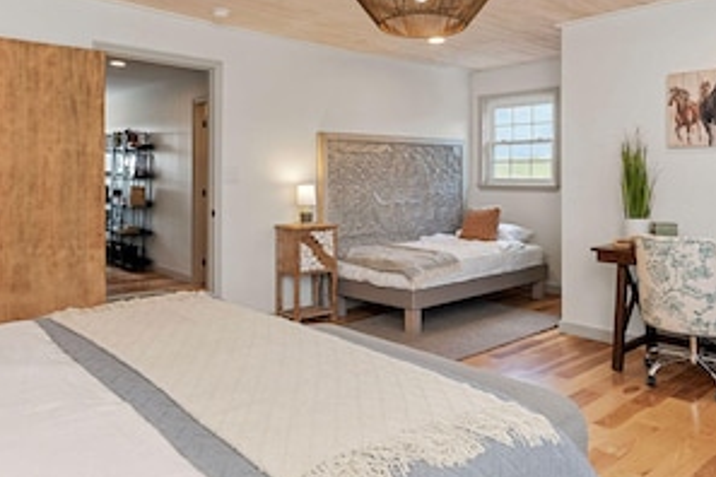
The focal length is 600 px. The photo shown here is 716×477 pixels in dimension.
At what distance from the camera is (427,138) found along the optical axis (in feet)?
20.0

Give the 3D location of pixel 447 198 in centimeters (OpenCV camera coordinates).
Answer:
(98, -47, 638)

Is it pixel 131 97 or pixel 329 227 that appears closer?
pixel 329 227

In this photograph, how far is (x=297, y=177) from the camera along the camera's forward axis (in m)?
5.12

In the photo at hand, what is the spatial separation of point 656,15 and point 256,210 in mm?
3327

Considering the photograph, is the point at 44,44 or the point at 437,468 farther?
the point at 44,44

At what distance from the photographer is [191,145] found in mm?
6631

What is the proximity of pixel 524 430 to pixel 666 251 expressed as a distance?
7.66 ft

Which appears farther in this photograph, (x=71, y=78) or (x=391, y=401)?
(x=71, y=78)

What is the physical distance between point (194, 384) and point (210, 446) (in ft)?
1.20

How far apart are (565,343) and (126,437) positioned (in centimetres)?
369

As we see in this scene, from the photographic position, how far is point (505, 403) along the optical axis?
148 cm

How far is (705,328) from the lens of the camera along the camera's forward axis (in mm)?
3249

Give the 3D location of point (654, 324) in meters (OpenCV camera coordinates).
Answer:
(1.74, 0.47, 3.50)

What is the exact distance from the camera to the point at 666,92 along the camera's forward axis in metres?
3.91

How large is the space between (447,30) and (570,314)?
10.00ft

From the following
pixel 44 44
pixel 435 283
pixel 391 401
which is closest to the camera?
pixel 391 401

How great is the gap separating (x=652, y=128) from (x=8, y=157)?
414 centimetres

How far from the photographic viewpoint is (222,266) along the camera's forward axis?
4727 mm

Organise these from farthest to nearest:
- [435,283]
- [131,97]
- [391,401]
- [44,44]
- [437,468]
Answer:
[131,97] → [435,283] → [44,44] → [391,401] → [437,468]

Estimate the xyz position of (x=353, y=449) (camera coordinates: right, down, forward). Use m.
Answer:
(0.00, 0.41, 1.26)

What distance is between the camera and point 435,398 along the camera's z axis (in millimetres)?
1499

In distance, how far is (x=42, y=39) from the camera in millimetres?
3667
